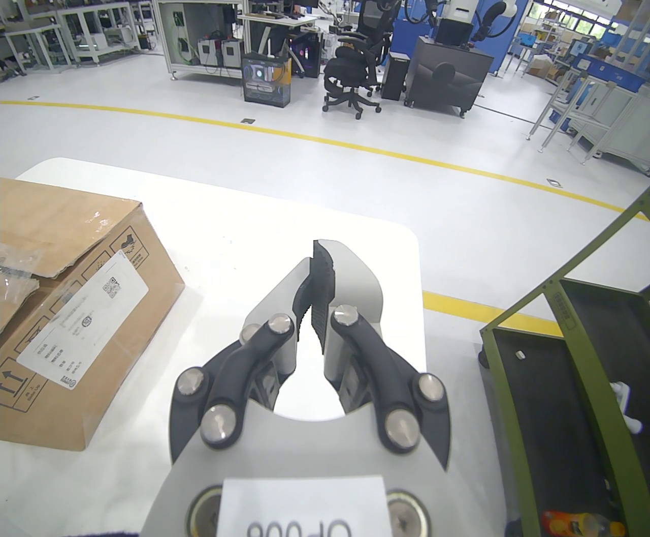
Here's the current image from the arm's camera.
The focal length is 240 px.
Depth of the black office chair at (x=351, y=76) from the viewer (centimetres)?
243.6 centimetres.

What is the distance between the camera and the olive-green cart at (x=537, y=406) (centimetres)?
72.7 centimetres.

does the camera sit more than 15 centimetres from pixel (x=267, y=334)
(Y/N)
N.

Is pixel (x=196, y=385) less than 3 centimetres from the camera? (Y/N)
N.

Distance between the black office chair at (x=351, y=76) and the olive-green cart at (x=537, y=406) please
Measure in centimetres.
290.8 centimetres.

